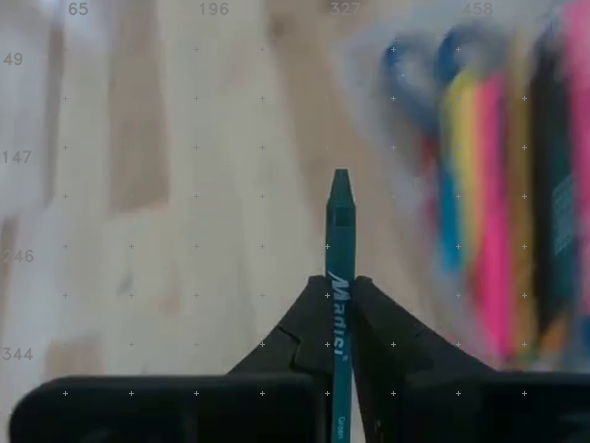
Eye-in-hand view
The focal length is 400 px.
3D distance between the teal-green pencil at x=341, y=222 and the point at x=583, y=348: 5.6 inches.
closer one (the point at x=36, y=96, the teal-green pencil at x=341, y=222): The teal-green pencil at x=341, y=222.
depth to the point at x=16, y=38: 14.5 inches.
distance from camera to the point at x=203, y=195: 10.1 inches.
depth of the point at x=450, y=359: 2.5 inches.
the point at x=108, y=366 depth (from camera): 9.0 inches.
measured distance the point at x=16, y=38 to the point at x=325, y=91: 12.1 inches.
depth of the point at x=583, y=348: 6.7 inches.
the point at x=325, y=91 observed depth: 10.4 inches.
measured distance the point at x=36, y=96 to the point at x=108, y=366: 9.4 inches.
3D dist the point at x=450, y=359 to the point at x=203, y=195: 8.4 inches.
